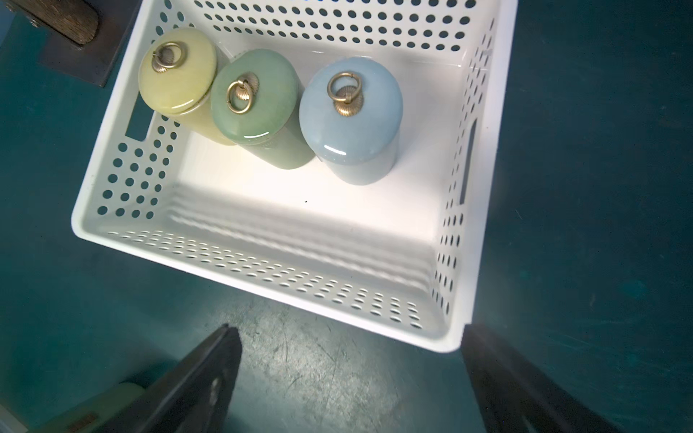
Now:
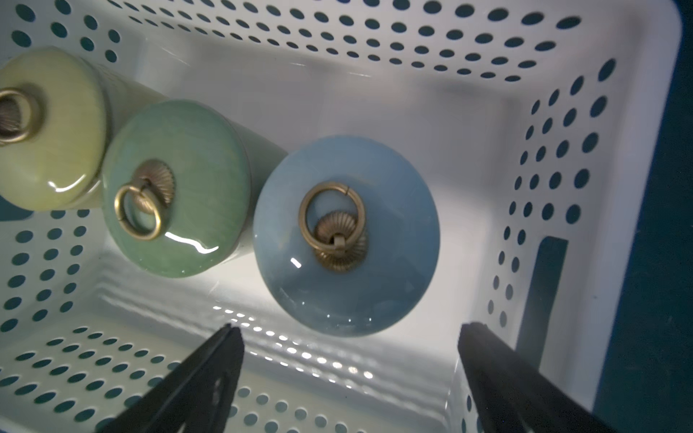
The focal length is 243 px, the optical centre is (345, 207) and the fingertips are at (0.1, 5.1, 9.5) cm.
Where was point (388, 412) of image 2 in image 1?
[383, 284]
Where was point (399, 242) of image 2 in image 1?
[379, 100]
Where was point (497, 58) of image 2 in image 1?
[442, 32]
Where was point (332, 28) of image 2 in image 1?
[344, 20]
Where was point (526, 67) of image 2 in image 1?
[460, 37]
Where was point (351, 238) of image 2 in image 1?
[353, 95]
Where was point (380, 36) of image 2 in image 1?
[372, 23]
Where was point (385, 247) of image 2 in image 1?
[371, 104]
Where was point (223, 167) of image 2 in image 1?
[285, 75]
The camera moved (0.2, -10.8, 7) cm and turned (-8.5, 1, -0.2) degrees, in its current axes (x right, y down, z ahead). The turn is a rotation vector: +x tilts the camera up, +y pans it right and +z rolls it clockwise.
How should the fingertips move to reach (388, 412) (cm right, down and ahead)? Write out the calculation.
Match in image 1: (383, 284)
Lens distortion: small
With the camera's turn undone = (383, 284) rotated by (8.5, -1, 0.2) degrees = (377, 246)
Parallax in y = 246 - 412 = -166 px
Pixels from centre = 246 - 207 = 39 px
Depth = (focal length · move down - pixels from centre · move ahead) / parallax = (243 · (-10.8) - 39 · 7) / (-166) = (-2624.4 - 273) / (-166) = -2897.4 / (-166) = 17.5 cm
Right of the camera ≈ 3.1 cm
Down from the camera ≈ 13.8 cm
Offset = (right, down, depth) - fingertips = (3.1, 13.8, 17.5) - (0.1, 5.1, 9.5) = (3.0, 8.7, 8.0) cm
Would the fingertips close on that exact spot? no
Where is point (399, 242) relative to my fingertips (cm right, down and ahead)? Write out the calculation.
Match in image 1: (379, 100)
Lens distortion: small, but non-square pixels can throw off triangulation
Estimated depth ≈ 9.2 cm
Right of the camera = (x - centre x) · depth / focal length = (399 - 345) · 9.2 / 243 = 2.0 cm
Down from the camera = (y - centre y) · depth / focal length = (242 - 207) · 9.2 / 243 = 1.3 cm
Offset = (right, down, depth) - fingertips = (2.0, 1.3, 9.2) - (0.1, 5.1, 9.5) = (1.9, -3.8, -0.3) cm
Would the fingertips close on that exact spot? no
